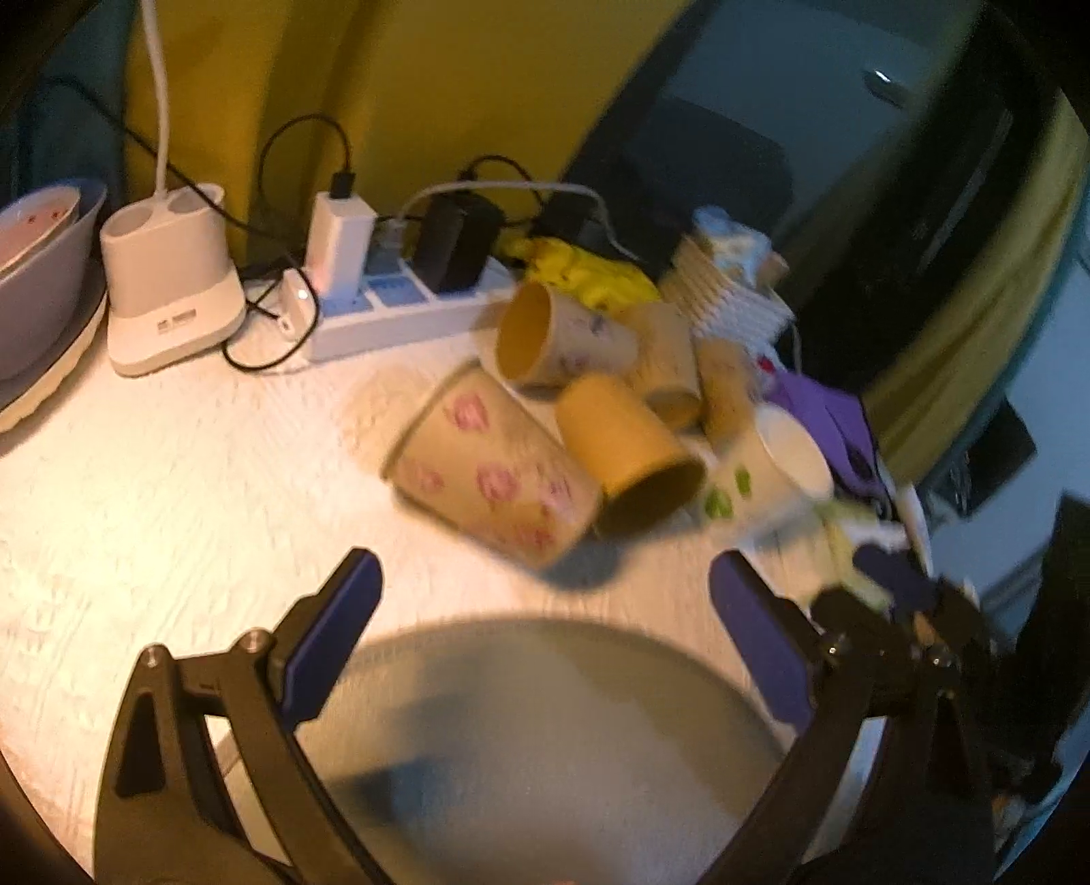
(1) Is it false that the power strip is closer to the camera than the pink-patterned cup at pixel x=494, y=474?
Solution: yes
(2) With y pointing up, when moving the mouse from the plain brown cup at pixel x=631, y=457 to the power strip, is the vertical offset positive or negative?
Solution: positive
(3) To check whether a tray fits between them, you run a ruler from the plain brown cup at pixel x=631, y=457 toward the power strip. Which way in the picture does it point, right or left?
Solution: left
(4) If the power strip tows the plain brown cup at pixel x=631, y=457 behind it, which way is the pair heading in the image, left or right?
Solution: left
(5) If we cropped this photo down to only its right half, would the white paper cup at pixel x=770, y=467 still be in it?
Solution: yes
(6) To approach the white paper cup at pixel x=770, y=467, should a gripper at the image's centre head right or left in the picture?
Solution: right
